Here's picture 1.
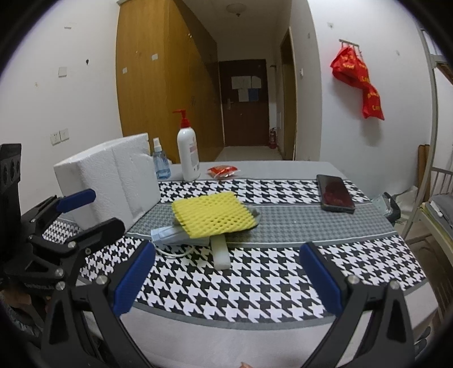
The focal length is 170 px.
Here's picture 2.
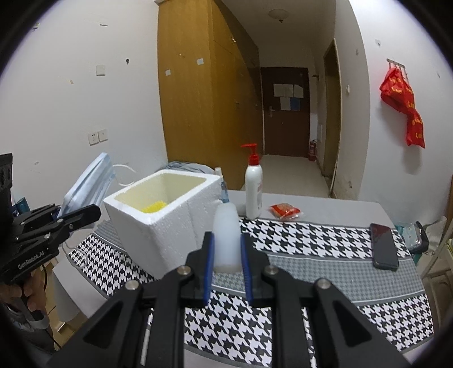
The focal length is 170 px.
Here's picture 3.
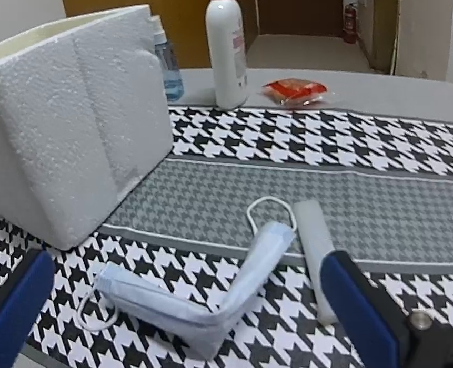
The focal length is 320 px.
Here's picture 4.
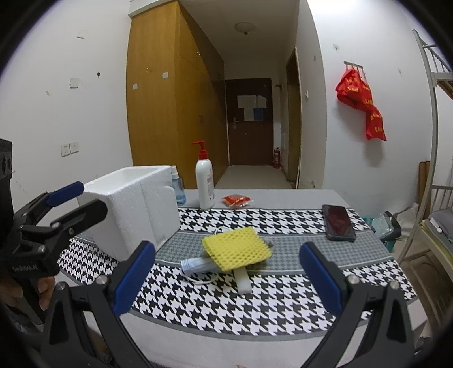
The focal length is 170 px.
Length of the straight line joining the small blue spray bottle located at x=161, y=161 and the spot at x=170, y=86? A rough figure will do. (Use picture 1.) 1255 mm
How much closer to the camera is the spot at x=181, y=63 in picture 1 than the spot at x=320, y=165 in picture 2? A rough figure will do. 1324 mm
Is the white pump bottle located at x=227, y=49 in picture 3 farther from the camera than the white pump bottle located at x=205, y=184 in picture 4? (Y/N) N
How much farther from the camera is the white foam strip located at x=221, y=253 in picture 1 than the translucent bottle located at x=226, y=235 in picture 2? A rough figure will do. 107 mm
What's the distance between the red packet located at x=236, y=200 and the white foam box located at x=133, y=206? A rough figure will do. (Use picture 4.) 306 mm
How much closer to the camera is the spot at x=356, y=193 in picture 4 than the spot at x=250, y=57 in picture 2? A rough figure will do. 1043 mm
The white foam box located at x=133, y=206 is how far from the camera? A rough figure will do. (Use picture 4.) 273 mm
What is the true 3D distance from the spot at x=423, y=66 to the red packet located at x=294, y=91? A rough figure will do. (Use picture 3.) 1384 mm
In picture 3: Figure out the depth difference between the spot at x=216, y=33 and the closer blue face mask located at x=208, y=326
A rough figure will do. 208 mm
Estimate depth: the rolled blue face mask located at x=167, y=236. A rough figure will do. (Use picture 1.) 232 mm
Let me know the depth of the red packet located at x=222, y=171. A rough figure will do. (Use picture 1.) 465 mm
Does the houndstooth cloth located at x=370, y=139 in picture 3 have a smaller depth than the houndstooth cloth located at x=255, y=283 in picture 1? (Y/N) N
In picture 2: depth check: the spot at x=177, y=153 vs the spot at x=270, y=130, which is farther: the spot at x=270, y=130
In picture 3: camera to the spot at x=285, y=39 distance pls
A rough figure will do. 3445 mm
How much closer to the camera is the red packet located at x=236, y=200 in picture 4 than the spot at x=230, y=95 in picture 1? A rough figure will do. 2914 mm
